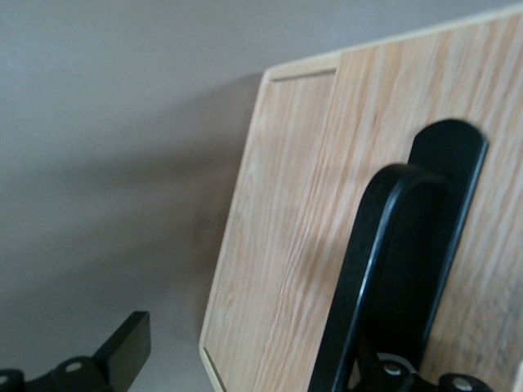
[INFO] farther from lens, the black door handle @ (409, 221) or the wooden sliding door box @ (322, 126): The wooden sliding door box
